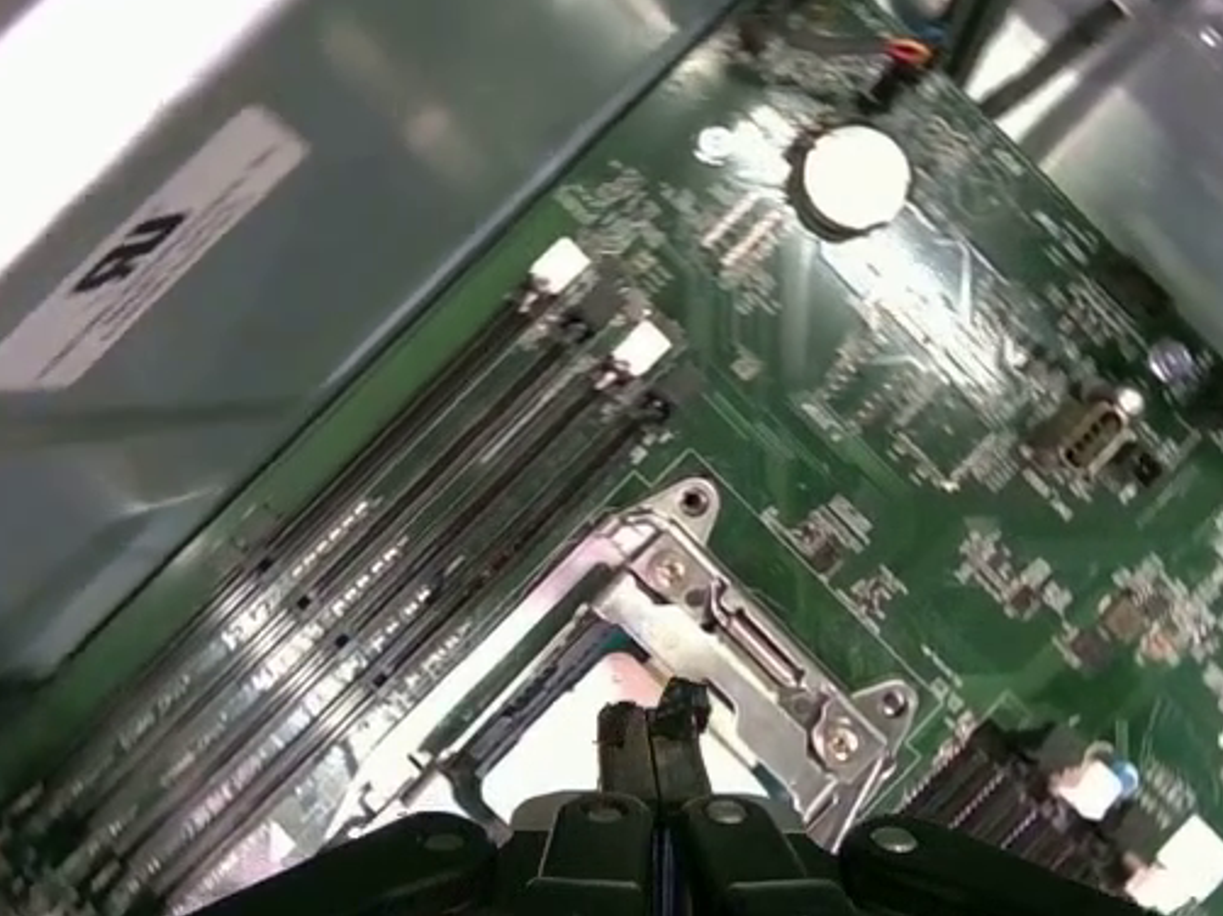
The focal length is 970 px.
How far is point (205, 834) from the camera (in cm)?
18.4
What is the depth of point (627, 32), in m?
0.151
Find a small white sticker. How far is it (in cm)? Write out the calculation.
Position in the image: (101, 300)
Edges: (8, 390), (281, 125)
Size in pixels = sqrt((281 - 8)**2 + (390 - 125)**2) = 380 px
Actual size ~ 3.1 cm
Depth = focal length * actual size / size in pixels = 970 * 3.1 / 380 = 7.9 cm
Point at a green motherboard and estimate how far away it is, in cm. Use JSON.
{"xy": [1007, 495], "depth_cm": 19.2}
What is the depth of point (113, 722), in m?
0.183
